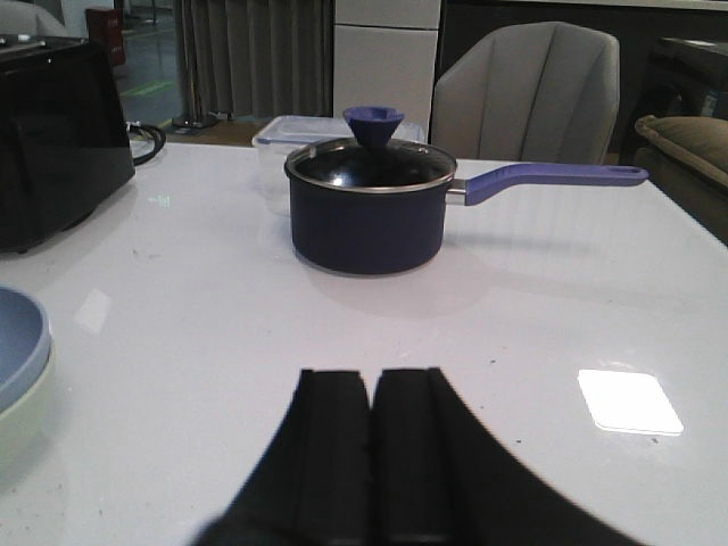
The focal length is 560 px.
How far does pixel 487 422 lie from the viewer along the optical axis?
0.366 metres

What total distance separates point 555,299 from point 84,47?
0.555 meters

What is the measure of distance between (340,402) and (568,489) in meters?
0.272

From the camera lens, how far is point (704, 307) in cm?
50.8

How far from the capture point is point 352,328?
45.9 cm

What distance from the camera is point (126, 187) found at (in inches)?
28.67

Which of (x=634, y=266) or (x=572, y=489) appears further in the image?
(x=634, y=266)

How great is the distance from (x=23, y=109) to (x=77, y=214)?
0.409 feet

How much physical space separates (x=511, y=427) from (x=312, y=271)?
0.251 metres

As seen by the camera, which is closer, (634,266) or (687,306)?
(687,306)

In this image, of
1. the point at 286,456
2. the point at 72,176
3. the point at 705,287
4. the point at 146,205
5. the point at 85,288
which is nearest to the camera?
the point at 286,456

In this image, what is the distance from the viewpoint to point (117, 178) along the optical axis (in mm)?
680

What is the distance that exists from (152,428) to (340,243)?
0.235 meters

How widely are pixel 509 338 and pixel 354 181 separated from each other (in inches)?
7.48

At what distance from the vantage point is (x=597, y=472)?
0.333 meters

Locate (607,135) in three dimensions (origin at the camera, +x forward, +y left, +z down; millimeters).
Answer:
(1336, -586, -293)

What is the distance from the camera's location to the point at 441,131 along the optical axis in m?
1.539

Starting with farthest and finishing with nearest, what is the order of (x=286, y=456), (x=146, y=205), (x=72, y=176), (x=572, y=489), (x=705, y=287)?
1. (x=146, y=205)
2. (x=72, y=176)
3. (x=705, y=287)
4. (x=572, y=489)
5. (x=286, y=456)

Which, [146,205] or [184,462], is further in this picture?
[146,205]

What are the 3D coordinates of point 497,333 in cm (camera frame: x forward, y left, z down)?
(45.9, -11.2, 6.1)

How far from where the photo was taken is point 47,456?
0.330 metres

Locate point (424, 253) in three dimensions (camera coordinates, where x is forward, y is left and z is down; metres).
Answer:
(0.549, -0.063, -0.007)

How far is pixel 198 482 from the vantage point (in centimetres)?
31.7
